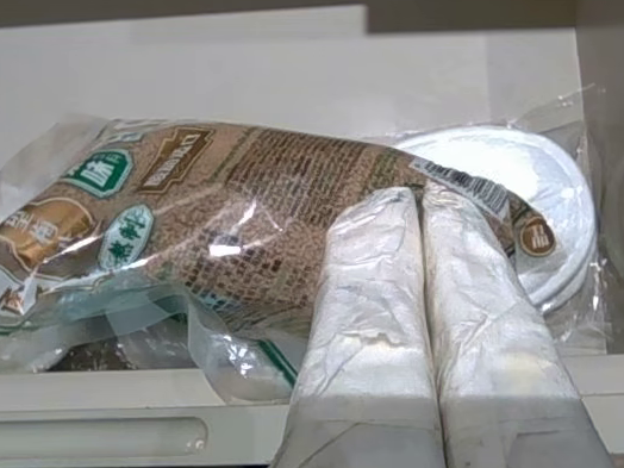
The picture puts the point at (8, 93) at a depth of 20.1 inches.
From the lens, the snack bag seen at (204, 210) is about 13.8 inches away.
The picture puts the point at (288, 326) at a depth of 12.4 inches.
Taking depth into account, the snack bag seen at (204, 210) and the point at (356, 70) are 7.3 inches apart.
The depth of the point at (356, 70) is 19.3 inches.
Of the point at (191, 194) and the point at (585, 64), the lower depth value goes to the point at (191, 194).
